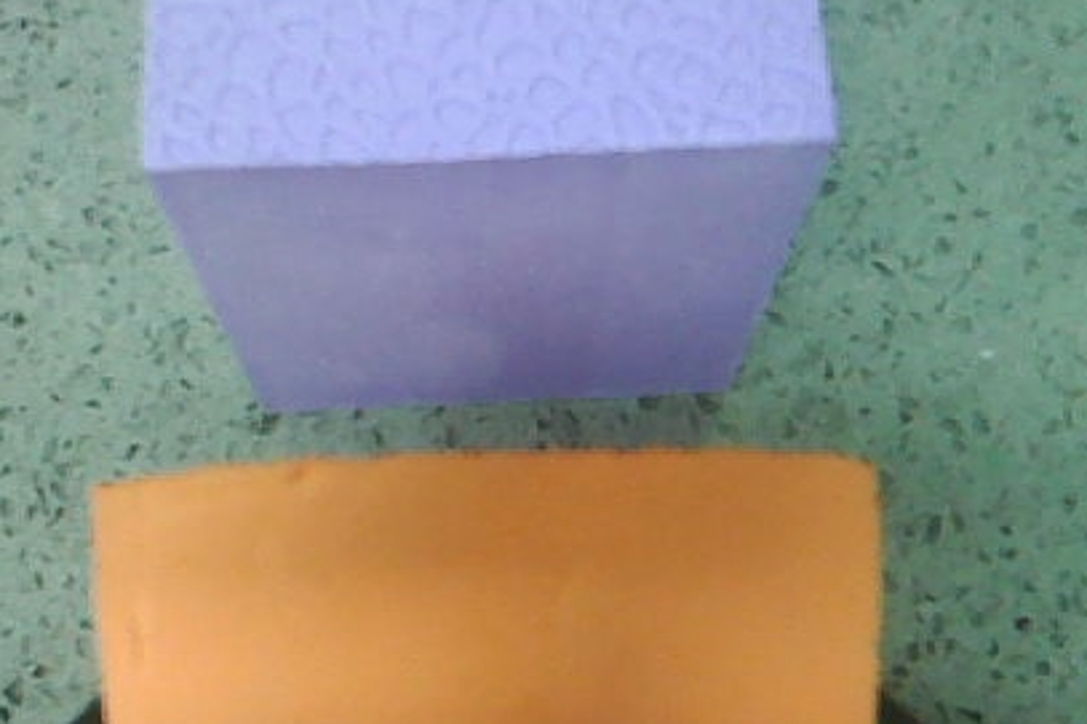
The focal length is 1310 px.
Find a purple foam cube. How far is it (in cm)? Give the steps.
Position in the image: (490, 129)
Endpoints: (145, 136), (834, 136)
Size in pixels = 834 - 145 = 689 px
Actual size ≈ 5.9 cm
Distance = focal length · actual size / size in pixels = 1310 · 5.9 / 689 = 11.2 cm
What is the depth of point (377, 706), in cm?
8.9
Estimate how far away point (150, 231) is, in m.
0.178
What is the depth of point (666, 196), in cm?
11.9
